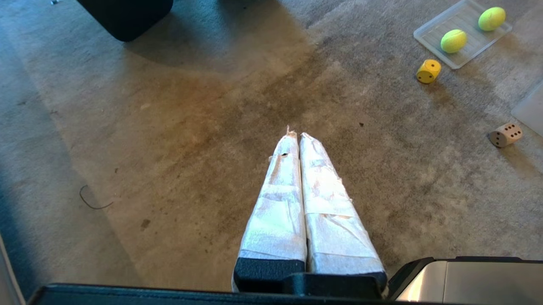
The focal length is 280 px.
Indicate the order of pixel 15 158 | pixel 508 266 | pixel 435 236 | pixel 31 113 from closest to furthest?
pixel 508 266 → pixel 435 236 → pixel 15 158 → pixel 31 113

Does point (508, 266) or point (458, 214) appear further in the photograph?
point (458, 214)

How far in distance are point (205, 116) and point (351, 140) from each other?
16.49 inches

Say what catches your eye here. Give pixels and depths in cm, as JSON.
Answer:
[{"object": "yellow die", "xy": [428, 70], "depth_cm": 77.4}]

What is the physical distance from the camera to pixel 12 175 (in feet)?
2.440

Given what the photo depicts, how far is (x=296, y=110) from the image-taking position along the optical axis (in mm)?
790

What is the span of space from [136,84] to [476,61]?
1.052m

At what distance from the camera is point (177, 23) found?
93.0cm

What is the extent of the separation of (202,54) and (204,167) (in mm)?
387

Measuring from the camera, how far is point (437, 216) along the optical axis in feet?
2.200

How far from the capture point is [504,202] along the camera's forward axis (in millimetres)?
679

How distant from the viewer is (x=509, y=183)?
696 millimetres

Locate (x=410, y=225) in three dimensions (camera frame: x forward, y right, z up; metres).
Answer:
(0.665, 0.338, -0.169)

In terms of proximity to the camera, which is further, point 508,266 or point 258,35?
point 258,35

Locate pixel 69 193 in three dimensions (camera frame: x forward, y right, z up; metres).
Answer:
(0.719, -0.532, -0.099)

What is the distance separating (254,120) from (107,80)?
0.487 m

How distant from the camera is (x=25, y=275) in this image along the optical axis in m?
0.646

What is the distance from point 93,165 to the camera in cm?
74.6
